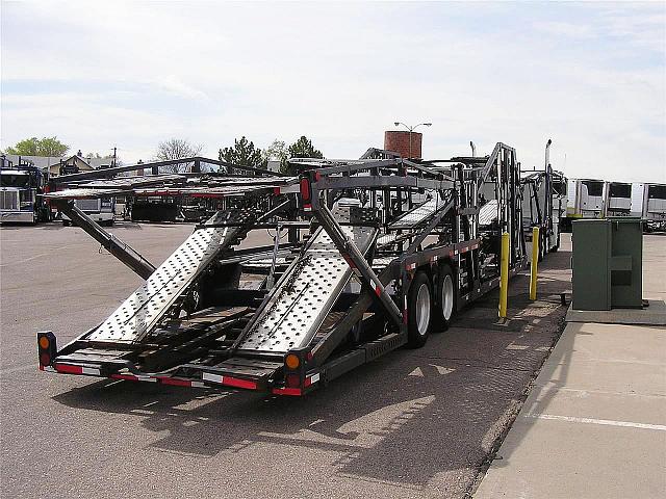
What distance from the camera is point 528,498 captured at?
4785 millimetres

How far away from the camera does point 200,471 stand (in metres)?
5.27

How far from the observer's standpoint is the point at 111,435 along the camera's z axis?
6047mm

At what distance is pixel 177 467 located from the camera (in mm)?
5340

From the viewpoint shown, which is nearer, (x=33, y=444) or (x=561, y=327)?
(x=33, y=444)

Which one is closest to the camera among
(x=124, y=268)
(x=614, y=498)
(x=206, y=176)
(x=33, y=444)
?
(x=614, y=498)

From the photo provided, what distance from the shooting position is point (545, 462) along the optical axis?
5.39m

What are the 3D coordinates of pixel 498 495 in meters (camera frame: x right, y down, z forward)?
(1.03, 1.53, 4.82)

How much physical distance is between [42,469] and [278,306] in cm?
267

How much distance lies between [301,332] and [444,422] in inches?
58.1

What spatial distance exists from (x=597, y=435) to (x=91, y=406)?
13.9 feet

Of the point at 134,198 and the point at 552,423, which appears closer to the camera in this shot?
the point at 552,423

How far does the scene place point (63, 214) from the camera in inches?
315

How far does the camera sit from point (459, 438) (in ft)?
19.5

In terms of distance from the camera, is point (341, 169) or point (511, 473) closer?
point (511, 473)

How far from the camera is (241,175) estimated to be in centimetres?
955

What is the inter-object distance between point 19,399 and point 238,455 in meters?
2.58

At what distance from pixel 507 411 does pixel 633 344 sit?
3434 millimetres

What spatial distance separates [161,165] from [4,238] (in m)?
23.0

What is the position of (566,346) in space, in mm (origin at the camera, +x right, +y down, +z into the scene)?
(2773, 1155, 9211)

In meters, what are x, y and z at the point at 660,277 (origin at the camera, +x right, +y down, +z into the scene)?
(7.16, 0.60, 16.98)

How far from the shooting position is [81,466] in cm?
536

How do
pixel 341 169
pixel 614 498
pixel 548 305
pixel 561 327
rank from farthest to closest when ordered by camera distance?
pixel 548 305 → pixel 561 327 → pixel 341 169 → pixel 614 498
